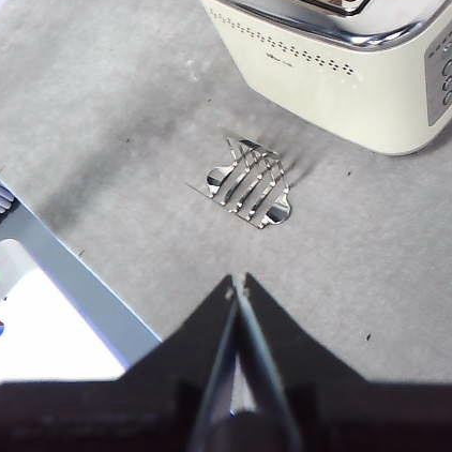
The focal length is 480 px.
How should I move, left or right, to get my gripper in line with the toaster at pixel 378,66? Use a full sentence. Compared with the jaws, the toaster at pixel 378,66 is off to the right.
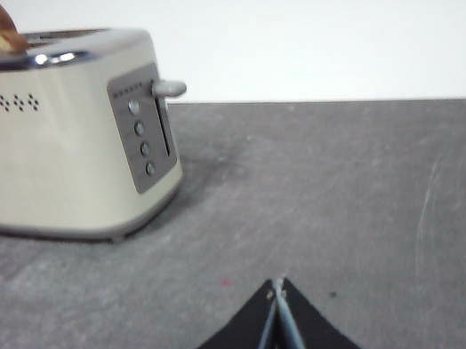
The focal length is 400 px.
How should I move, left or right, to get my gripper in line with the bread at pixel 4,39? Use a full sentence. Compared with the jaws, the bread at pixel 4,39 is off to the left.
